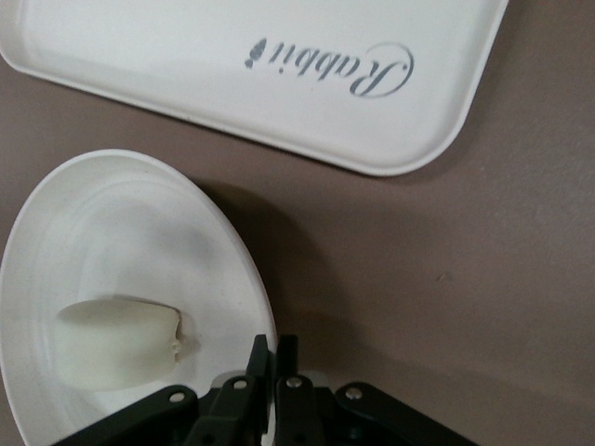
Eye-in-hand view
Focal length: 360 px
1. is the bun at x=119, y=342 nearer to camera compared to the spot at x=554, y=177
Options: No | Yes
No
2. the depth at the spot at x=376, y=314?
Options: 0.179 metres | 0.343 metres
0.179 metres
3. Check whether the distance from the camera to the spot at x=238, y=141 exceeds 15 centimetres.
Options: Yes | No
Yes
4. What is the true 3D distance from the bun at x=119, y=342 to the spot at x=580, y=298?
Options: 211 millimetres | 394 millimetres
211 millimetres
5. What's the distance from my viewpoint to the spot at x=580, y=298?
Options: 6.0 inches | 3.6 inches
6.0 inches
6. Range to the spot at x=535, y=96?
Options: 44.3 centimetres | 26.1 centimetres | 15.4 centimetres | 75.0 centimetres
15.4 centimetres
